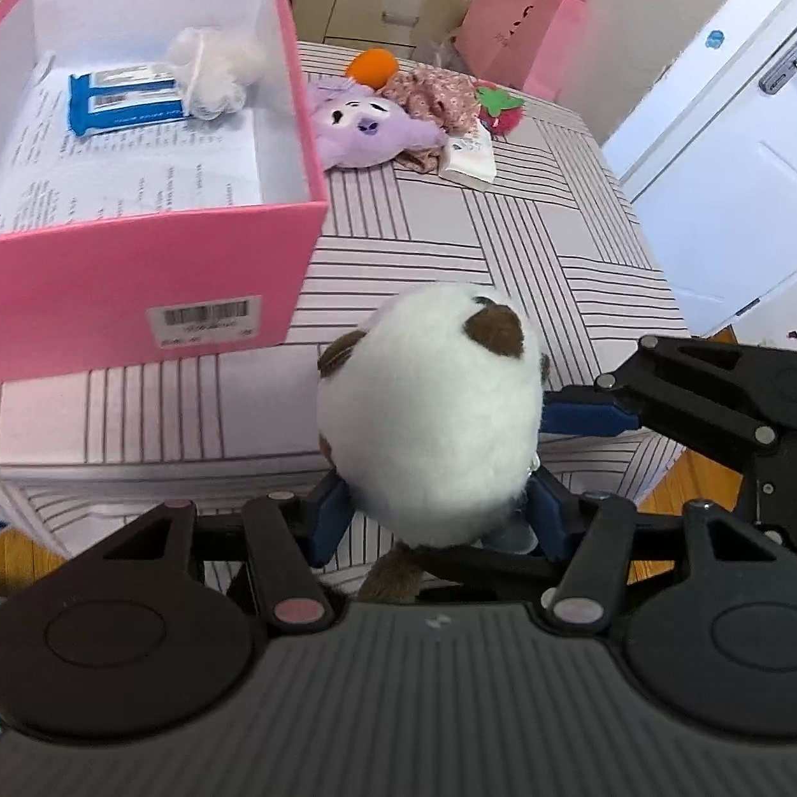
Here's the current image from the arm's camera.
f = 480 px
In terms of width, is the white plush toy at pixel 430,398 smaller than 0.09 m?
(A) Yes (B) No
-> A
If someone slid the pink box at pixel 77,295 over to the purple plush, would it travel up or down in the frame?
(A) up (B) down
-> A
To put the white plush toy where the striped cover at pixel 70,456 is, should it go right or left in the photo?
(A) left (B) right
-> A
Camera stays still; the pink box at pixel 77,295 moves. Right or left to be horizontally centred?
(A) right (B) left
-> A
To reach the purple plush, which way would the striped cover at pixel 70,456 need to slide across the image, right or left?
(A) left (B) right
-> B
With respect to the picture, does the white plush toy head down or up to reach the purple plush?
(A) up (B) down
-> A
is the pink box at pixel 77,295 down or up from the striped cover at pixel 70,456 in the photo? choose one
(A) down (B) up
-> B
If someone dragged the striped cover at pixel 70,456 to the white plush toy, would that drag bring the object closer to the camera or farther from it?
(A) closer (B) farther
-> A
